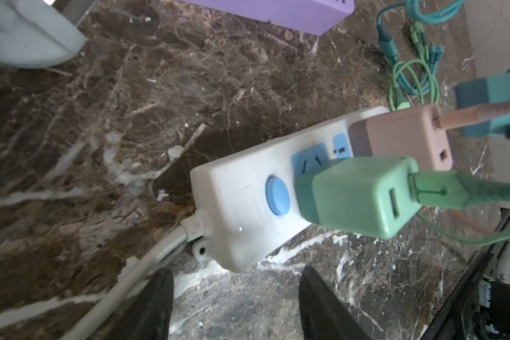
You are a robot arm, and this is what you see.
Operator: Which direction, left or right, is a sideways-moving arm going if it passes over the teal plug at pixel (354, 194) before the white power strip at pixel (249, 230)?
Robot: left
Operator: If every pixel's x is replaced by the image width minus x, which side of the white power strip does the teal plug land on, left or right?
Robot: left
